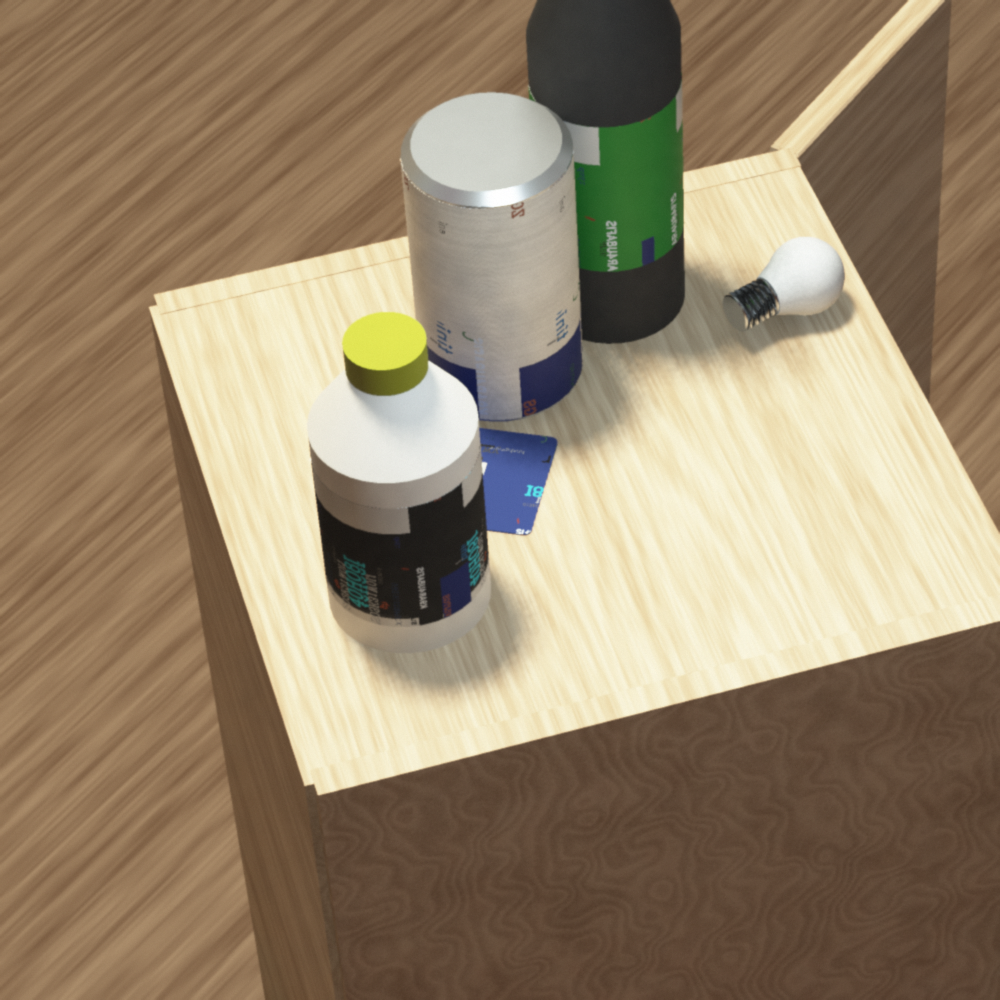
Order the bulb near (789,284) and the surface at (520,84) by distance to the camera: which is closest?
bulb near (789,284)
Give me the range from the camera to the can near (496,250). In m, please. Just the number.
1.32
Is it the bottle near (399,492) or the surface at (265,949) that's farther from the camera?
surface at (265,949)
